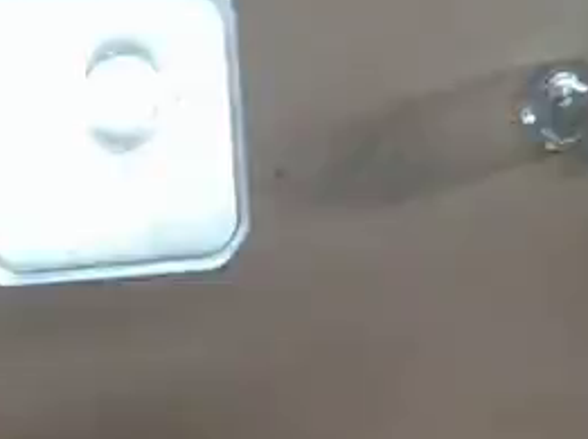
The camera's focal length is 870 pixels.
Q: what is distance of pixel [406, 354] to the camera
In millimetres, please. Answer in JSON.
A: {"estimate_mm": 558}
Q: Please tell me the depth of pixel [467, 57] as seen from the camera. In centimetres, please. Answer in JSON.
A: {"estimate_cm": 56.4}
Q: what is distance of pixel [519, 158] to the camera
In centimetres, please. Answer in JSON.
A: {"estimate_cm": 57.9}
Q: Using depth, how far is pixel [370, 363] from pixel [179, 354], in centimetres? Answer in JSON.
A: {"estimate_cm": 12.4}
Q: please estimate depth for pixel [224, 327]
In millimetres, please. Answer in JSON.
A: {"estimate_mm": 516}
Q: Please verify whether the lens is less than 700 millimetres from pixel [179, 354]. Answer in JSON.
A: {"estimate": true}
